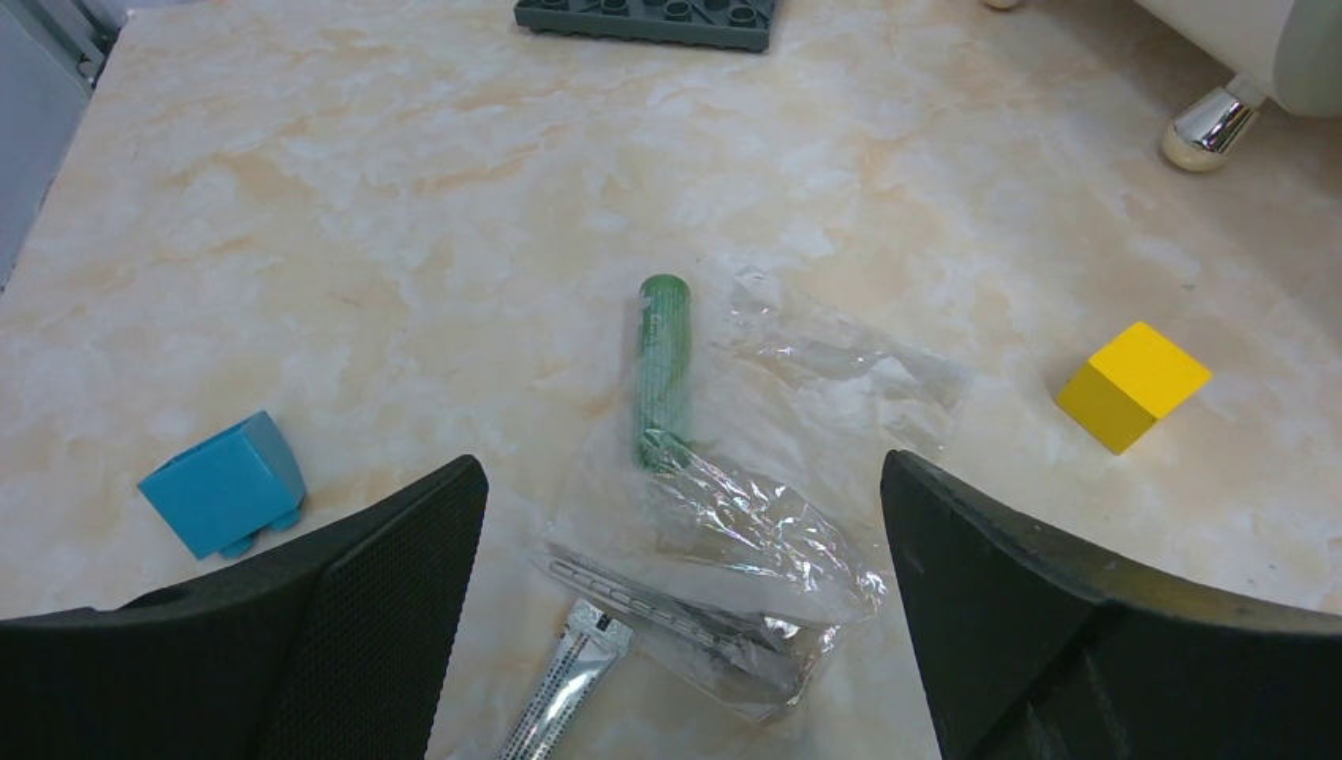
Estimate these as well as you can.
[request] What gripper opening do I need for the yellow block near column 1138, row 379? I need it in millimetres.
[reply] about 24 millimetres
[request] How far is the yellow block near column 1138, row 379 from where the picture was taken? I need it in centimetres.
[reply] about 19.7 centimetres
